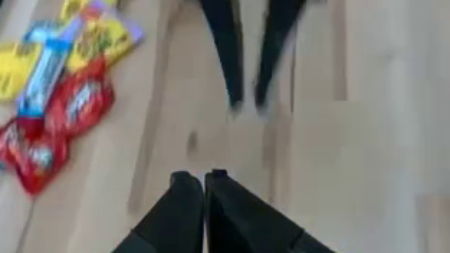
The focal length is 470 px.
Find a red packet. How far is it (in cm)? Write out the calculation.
Position in the image: (33, 154)
Edge pixels: (4, 125), (56, 173)
Apparent size = √((56 − 4)² + (173 − 125)²) = 71 px
Actual size ≈ 6.7 cm
Distance from the camera = focal length × actual size / apparent size = 470 × 6.7 / 71 = 44.4 cm
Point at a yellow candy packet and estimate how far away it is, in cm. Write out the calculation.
Position in the image: (109, 35)
Edge pixels: (75, 71), (118, 14)
Apparent size = √((118 − 75)² + (71 − 14)²) = 71 px
Actual size ≈ 7.6 cm
Distance from the camera = focal length × actual size / apparent size = 470 × 7.6 / 71 = 50.3 cm
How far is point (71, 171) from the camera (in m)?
0.43
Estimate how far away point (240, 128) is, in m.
0.40
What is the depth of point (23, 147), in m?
0.43
